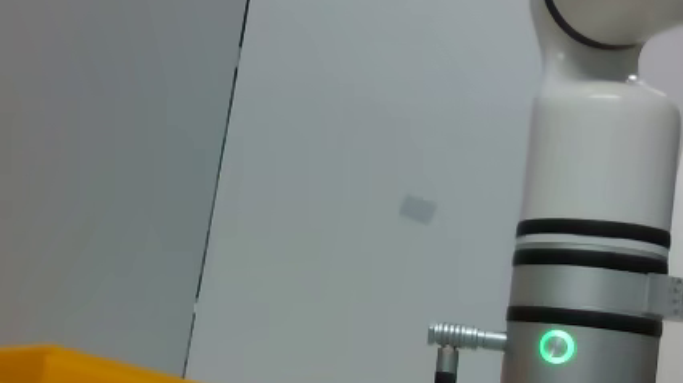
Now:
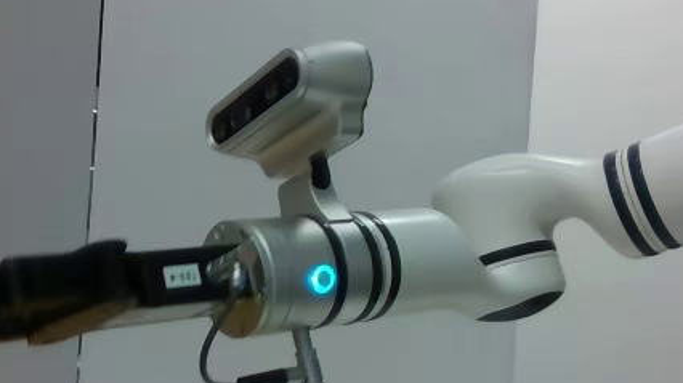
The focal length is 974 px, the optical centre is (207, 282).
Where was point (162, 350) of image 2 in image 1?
[281, 302]
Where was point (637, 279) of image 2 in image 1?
out of view
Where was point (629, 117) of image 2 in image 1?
out of view
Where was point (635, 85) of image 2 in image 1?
out of view
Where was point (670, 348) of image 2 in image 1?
out of view
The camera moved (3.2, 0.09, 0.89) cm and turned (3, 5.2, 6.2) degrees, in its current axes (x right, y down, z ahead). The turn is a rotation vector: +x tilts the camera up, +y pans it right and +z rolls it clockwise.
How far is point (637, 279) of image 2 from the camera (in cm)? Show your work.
In image 1: out of view, so can't triangulate
Depth by eye: about 256.9 cm
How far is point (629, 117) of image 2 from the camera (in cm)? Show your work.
In image 1: out of view, so can't triangulate
Depth by eye: about 241.1 cm
